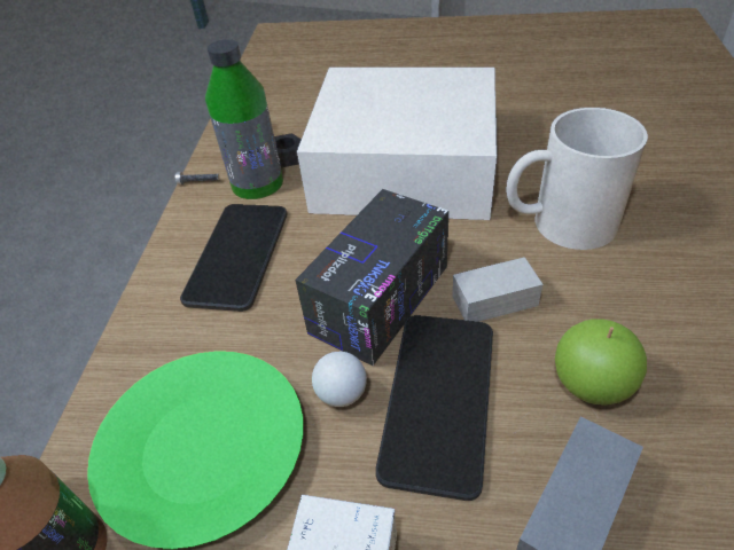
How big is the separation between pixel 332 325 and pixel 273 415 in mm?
85

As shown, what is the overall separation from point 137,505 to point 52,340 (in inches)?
57.88

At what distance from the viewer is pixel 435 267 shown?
535 millimetres

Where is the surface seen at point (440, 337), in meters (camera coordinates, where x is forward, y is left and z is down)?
(0.496, -0.063, 0.053)

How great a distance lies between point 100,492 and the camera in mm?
413

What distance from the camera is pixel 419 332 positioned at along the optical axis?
1.644 ft

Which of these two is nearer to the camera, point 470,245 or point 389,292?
point 389,292

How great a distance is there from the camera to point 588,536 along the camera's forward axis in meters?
0.355

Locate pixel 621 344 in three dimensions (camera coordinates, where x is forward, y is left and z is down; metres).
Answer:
(0.417, -0.181, 0.049)

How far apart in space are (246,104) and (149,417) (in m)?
0.310

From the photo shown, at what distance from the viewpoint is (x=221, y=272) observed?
1.870 ft

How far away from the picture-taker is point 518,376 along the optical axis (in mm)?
473

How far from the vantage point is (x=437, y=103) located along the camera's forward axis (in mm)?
621

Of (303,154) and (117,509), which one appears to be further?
(303,154)

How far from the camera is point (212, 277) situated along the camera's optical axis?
0.565 m

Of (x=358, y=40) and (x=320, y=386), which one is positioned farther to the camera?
(x=358, y=40)

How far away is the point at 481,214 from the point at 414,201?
0.109 m
